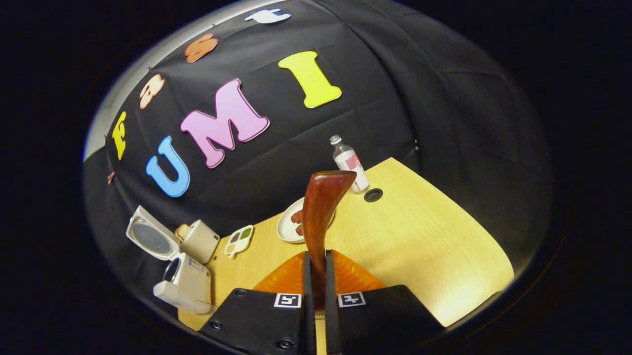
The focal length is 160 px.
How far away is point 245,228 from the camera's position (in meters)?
0.60

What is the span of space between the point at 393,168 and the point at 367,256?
1.044 ft

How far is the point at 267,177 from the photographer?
2.096 feet

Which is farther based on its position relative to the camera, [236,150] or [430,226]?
[236,150]

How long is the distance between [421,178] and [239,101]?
27.20 inches

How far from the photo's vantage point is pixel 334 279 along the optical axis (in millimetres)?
84

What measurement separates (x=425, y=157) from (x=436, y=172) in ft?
0.33

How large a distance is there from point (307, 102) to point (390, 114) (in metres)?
0.37

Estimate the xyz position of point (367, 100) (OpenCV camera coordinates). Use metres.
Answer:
(0.211, -0.382, 0.559)

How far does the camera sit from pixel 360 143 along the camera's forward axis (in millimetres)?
627

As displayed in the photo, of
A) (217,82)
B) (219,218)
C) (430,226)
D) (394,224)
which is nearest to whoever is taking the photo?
(430,226)

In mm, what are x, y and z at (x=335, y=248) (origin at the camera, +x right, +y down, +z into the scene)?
(43, 169, 320)

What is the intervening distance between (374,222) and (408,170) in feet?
0.69

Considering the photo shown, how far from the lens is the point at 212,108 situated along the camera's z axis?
0.48 m

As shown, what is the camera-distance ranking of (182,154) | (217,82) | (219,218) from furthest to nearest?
(219,218), (182,154), (217,82)

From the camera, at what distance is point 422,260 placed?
18.7 cm

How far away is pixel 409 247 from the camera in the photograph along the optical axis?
22.5 centimetres

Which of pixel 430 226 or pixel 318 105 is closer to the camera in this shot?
pixel 430 226

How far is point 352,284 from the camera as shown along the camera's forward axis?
0.252 feet

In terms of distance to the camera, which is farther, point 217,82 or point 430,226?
point 217,82

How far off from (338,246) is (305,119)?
0.51 metres

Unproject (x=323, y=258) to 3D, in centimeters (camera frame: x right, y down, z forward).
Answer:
(0.5, 6.9, 11.2)

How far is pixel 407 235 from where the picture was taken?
25.0 cm
